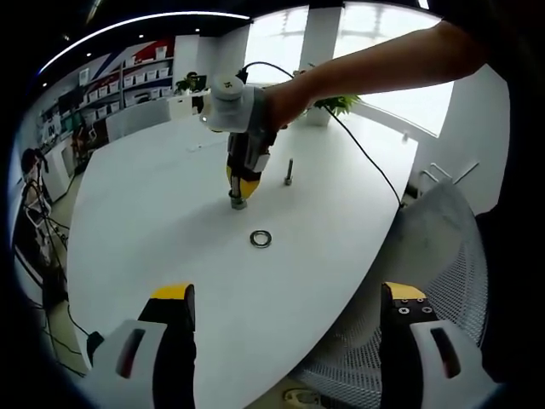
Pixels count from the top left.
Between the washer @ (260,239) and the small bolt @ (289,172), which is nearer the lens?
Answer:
The washer is nearer the lens.
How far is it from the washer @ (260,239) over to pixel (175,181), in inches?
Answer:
My estimate is 10.2in.
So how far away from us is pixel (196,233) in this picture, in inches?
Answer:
It's about 10.4in away.
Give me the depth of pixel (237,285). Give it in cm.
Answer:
Looks like 21.1cm.
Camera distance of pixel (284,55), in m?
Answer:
Around 2.413m.
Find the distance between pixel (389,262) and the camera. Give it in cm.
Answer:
Its depth is about 26.7cm.
